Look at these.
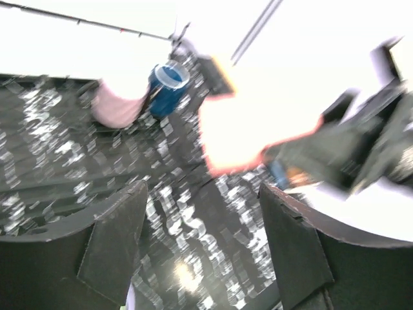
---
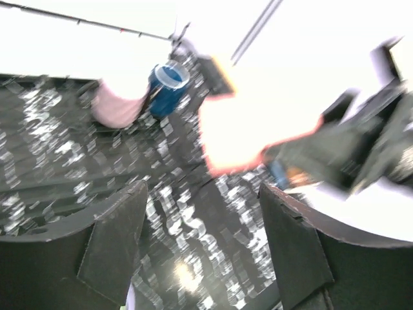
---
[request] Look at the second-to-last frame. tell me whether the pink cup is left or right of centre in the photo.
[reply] Left.
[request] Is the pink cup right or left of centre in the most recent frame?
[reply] Left.
